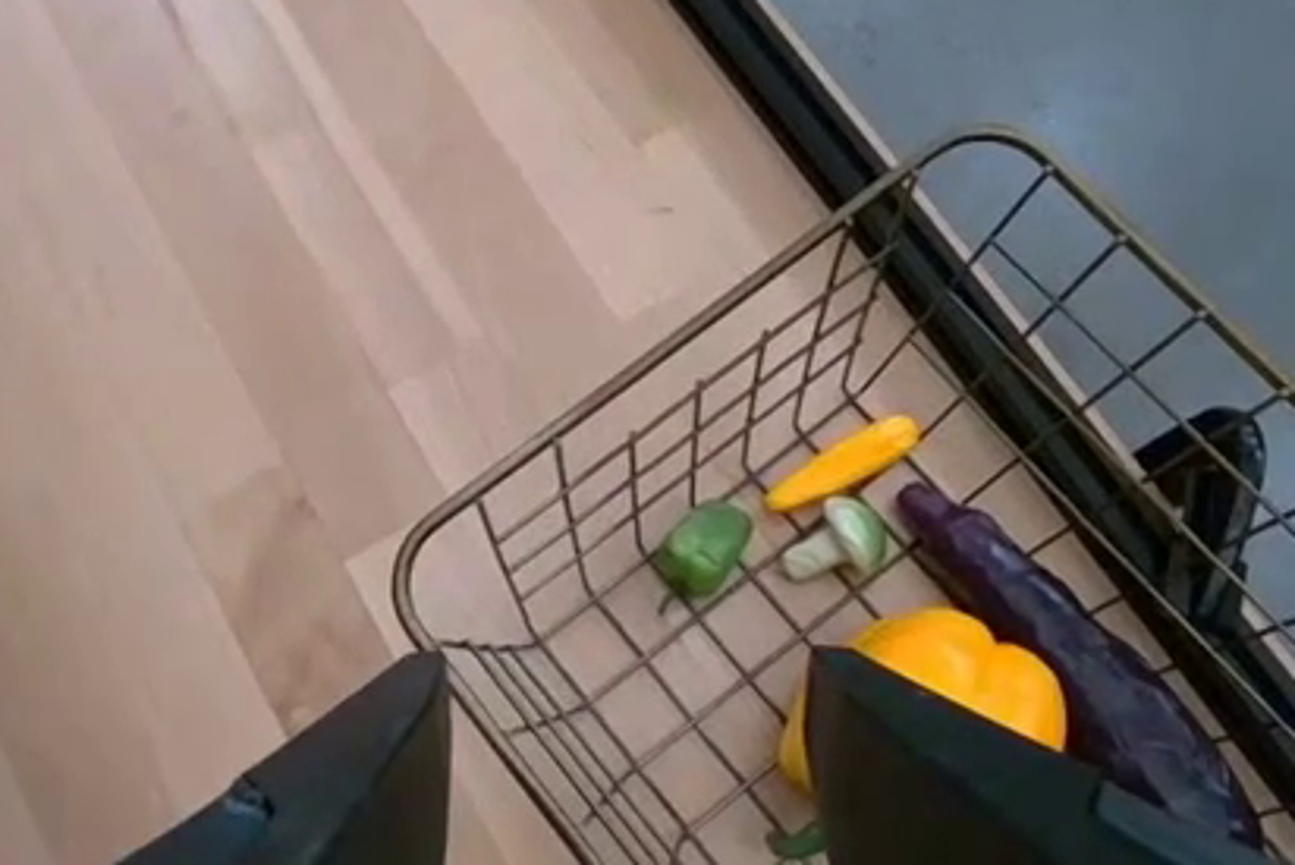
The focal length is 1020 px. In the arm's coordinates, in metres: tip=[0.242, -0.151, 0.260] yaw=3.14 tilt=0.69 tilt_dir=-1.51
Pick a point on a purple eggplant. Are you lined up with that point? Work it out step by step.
Purple eggplant: at (1076, 674)
Going straight down, the gripper lands at: (581, 831)
Gap right in the image: about 0.159 m
Gap up in the image: about 0.045 m
Image right, in the arm's axes = (cos(yaw), sin(yaw)) = (cos(3.14), sin(3.14)) = (-1.000, 0.002)
Image up, in the arm's axes = (-sin(yaw), cos(yaw)) = (-0.002, -1.000)
Move = gap right * image right + gap up * image up = 0.159 * (-1.000, 0.002) + 0.045 * (-0.002, -1.000) = (-0.159, -0.045) m
Goal = tip + move = (0.242, -0.151) + (-0.159, -0.045) = (0.083, -0.196) m
Distance to move = sqrt((-0.159)^2 + (-0.045)^2) = 0.165 m
Lined up (within 0.02 m)? 0.165 >= 0.02, so no
